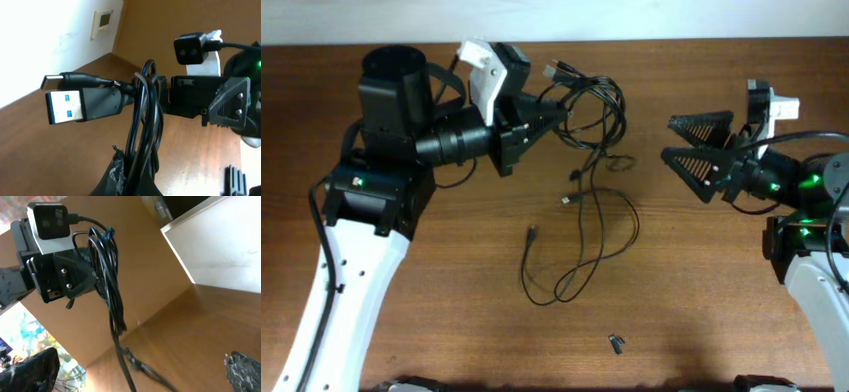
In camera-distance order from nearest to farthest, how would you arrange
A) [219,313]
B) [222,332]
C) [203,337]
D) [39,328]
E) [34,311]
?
[222,332] → [203,337] → [219,313] → [34,311] → [39,328]

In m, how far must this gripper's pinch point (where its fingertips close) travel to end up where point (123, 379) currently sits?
0.686

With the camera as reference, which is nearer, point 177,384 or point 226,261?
point 177,384

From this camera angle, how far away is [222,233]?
0.610 meters

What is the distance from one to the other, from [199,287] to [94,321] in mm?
624

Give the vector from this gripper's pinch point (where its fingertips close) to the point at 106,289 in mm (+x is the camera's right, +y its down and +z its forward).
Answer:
(-27, -39, 53)

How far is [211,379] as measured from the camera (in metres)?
0.458

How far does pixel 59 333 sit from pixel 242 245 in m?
0.937

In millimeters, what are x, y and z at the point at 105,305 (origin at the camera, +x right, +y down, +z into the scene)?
(-135, 65, 1001)

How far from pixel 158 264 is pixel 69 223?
815 millimetres

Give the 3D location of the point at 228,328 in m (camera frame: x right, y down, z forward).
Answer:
(0.333, 0.117, 0.571)

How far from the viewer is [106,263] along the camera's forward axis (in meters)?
0.148

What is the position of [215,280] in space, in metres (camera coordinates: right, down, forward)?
(0.423, -0.066, 0.842)

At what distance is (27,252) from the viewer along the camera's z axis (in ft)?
1.050

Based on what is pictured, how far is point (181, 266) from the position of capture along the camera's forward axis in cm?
106.3

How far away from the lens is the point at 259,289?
61.5 cm

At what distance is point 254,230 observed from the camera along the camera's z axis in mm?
487

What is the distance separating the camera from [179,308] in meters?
0.921

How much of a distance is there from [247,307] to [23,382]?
2.285 ft

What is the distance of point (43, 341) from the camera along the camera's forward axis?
8.478 ft

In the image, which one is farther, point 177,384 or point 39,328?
point 39,328

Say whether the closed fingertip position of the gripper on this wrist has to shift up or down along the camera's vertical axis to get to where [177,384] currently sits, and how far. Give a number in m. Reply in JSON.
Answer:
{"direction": "down", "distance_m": 0.235}

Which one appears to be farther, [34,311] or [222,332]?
[34,311]

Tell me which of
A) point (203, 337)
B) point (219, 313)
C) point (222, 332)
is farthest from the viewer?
point (219, 313)

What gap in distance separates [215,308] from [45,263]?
2.217 feet

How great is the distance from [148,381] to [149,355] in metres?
0.134

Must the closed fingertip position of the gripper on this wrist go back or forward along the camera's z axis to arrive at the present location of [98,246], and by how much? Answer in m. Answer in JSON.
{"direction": "forward", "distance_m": 0.059}
